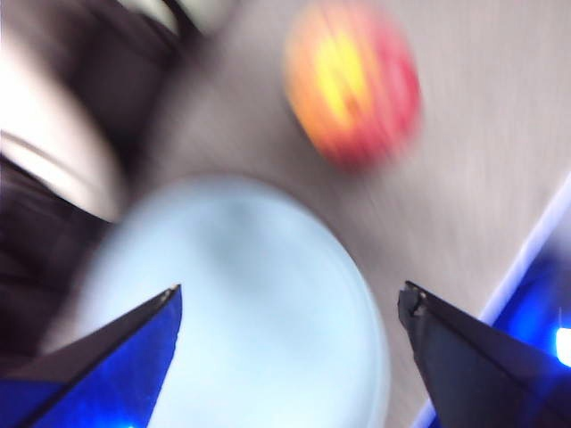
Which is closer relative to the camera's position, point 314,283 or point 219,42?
point 314,283

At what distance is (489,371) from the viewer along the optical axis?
68mm

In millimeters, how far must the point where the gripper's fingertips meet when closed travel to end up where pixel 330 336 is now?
137

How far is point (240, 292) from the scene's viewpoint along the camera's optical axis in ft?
0.92

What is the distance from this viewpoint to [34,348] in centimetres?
32.0

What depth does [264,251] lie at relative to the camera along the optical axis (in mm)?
281

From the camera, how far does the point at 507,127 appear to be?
0.25 m

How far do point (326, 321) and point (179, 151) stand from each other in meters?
0.17

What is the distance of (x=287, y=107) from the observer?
300 millimetres

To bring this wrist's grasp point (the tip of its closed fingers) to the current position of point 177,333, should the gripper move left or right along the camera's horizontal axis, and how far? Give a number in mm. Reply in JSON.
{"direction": "left", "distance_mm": 31}

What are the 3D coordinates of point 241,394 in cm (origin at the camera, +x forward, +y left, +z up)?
(26.8, 3.3, -11.9)

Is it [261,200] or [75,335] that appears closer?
[261,200]

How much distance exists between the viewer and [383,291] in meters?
0.26

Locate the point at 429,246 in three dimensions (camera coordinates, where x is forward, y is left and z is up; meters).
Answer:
(0.258, -0.087, -0.020)

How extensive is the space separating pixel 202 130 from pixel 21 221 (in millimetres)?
179

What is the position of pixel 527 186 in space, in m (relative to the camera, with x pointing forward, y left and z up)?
(0.247, -0.143, 0.017)

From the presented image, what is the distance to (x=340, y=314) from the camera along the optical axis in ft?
0.85

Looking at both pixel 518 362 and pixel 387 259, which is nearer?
pixel 518 362

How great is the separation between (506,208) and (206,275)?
0.665 ft

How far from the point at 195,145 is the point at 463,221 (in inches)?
7.98

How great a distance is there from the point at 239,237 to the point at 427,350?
21.1 cm

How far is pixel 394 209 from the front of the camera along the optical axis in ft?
0.87

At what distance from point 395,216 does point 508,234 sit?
67 millimetres

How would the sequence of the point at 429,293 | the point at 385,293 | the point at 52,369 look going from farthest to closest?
the point at 385,293
the point at 429,293
the point at 52,369

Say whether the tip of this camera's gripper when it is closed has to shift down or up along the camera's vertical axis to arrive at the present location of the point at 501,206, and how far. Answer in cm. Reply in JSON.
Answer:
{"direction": "up", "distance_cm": 3.2}

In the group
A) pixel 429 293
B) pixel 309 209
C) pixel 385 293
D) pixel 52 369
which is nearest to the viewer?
pixel 52 369

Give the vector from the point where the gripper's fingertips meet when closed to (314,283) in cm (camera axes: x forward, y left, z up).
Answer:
(13.5, -1.5, -1.9)
